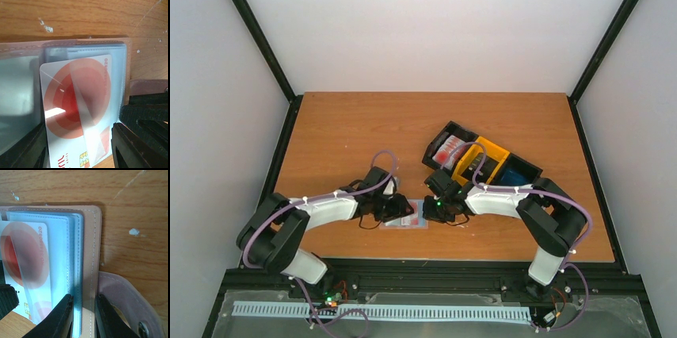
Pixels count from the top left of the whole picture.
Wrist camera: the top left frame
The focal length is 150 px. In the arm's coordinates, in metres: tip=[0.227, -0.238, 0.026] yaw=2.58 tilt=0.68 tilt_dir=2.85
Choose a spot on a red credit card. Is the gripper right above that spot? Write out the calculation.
Red credit card: pixel (75, 100)
Going straight down, the gripper lands at: (73, 127)
Error right in the image ≈ 0.003 m
Error up in the image ≈ 0.018 m
Image right, in the arm's axes = (cos(yaw), sin(yaw)) = (cos(2.58), sin(2.58)) = (-0.846, 0.533)
Image up, in the arm's axes = (-sin(yaw), cos(yaw)) = (-0.533, -0.846)
Move = error right × image right + error up × image up = 0.003 × (-0.846, 0.533) + 0.018 × (-0.533, -0.846) = (-0.012, -0.014) m
Target = tip + move = (0.227, -0.238) + (-0.012, -0.014) = (0.215, -0.252) m
Length of the move = √((-0.012)² + (-0.014)²) = 0.018 m
Lined up (within 0.02 m)? 0.018 < 0.02, so yes
